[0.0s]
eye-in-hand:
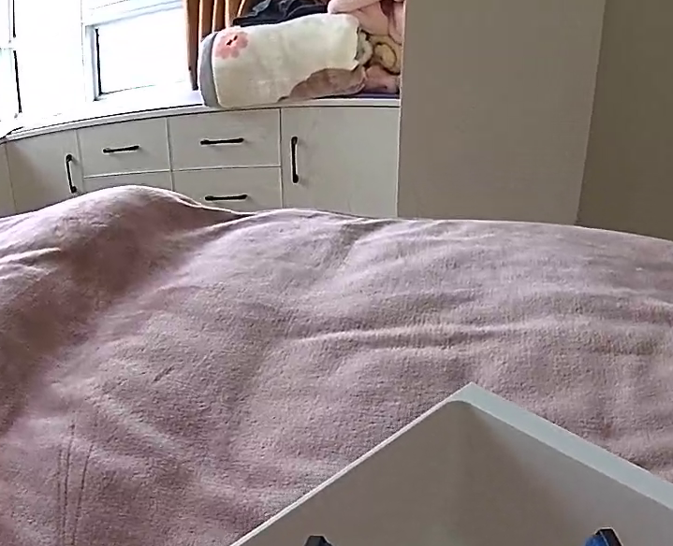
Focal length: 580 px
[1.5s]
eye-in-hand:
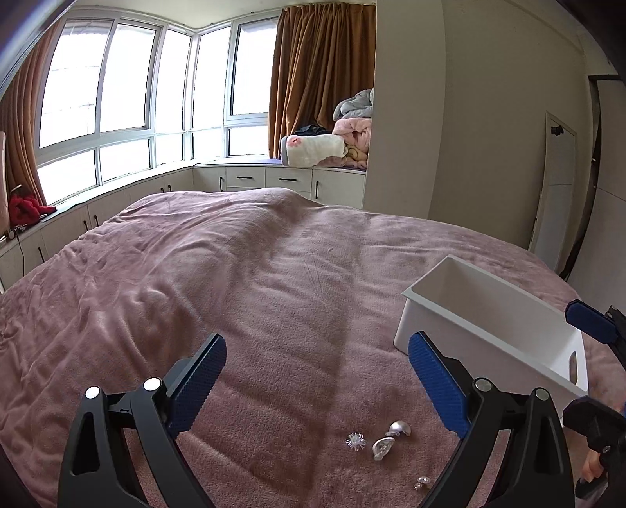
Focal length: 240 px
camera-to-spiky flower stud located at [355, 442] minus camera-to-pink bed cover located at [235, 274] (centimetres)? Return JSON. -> {"value_cm": -18.9}
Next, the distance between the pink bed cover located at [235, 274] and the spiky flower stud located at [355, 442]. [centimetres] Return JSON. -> {"value_cm": 30.2}
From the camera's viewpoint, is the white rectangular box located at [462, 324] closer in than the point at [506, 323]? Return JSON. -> {"value": true}
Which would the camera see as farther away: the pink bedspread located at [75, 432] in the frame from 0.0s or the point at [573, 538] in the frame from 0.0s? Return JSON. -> {"value": "pink bedspread located at [75, 432] in the frame from 0.0s"}
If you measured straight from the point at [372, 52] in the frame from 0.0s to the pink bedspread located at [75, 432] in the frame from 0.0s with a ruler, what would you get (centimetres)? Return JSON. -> {"value_cm": 137.3}
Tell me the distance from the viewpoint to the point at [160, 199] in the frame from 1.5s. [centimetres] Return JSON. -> {"value_cm": 82.2}
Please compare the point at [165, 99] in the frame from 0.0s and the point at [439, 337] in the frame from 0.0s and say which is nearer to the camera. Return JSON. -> {"value": "point at [439, 337] in the frame from 0.0s"}
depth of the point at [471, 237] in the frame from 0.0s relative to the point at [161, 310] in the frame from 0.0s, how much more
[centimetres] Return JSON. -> {"value_cm": 15.3}
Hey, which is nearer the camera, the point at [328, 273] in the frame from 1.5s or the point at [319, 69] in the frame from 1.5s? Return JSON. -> {"value": "point at [328, 273] in the frame from 1.5s"}
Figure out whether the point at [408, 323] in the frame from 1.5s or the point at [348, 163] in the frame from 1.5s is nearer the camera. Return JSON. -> {"value": "point at [408, 323] in the frame from 1.5s"}
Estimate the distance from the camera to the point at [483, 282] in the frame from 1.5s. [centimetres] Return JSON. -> {"value_cm": 32.8}
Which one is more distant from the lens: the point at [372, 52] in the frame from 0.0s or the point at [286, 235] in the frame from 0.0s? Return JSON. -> {"value": "point at [372, 52] in the frame from 0.0s"}
